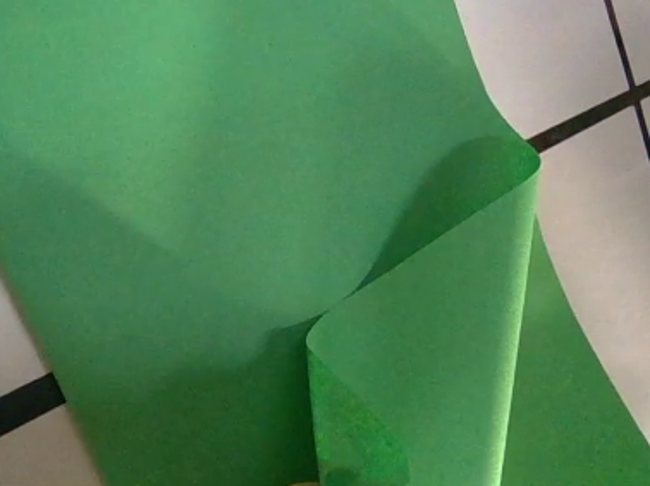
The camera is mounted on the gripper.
Find the depth of pixel [375, 351]. -> It's roughly 4.0 in from the lens.
Where along the depth axis is the sheet located at [425, 321], counting from the camera? -> The sheet located at [425, 321] sits about 4.2 in away.
For this image, determine the depth of pixel [545, 24]. -> Roughly 6.1 in from the viewpoint.
From this vantage point, how far off is pixel [587, 43]? -> Estimated at 6.5 in.
